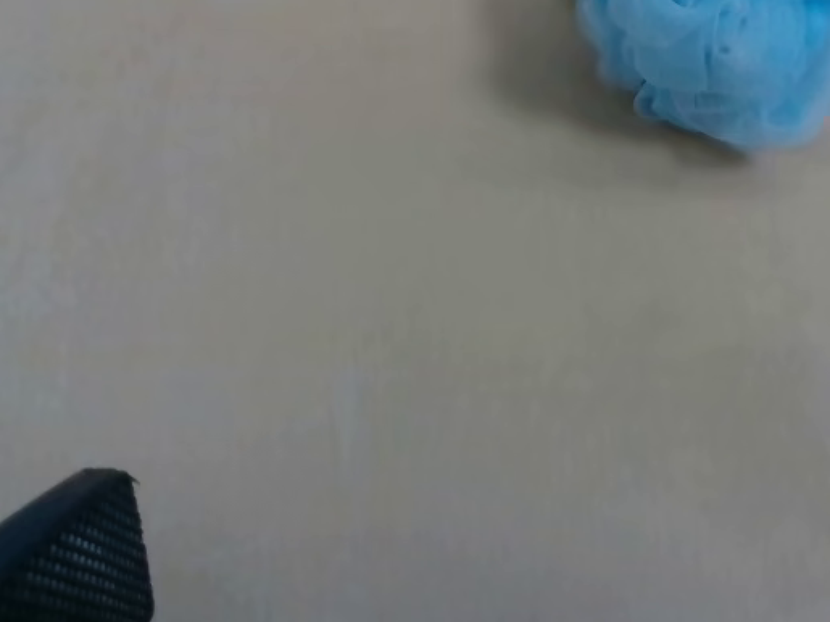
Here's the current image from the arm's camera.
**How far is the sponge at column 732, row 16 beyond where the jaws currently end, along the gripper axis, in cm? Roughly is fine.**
31

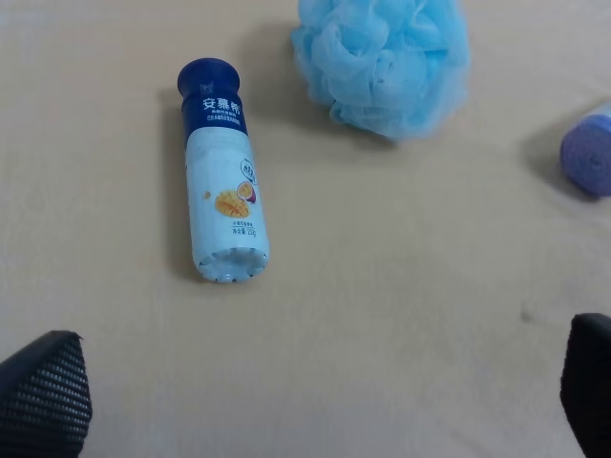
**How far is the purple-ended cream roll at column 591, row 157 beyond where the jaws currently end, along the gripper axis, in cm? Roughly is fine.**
31

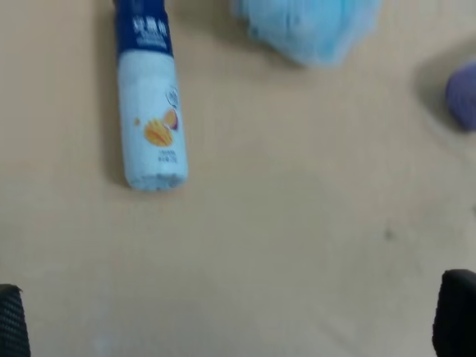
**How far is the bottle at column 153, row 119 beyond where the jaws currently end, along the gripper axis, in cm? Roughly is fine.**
27

